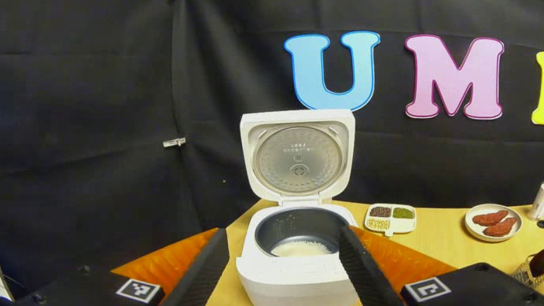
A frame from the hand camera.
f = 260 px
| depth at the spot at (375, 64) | 69.7 cm. |
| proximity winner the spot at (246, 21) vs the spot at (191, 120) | The spot at (246, 21). |
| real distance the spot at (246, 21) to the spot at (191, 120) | 51.4 cm. |
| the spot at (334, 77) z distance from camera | 77.3 cm. |
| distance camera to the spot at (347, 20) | 67.9 cm. |
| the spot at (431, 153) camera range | 72.0 cm. |
